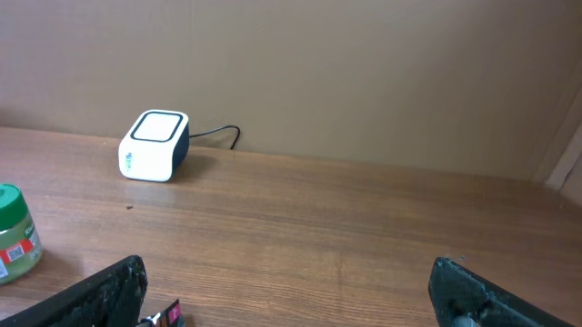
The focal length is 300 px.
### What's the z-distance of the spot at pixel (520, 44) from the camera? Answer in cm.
The camera is 53 cm from the spot at pixel (520, 44).

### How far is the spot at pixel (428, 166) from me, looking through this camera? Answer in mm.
The camera is 636 mm from the spot at pixel (428, 166).

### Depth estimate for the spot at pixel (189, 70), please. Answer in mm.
I'd estimate 581 mm.

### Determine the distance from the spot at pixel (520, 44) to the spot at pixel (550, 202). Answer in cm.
Close to 30 cm.

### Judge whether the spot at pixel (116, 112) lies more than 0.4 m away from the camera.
Yes

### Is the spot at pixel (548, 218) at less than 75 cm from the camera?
Yes

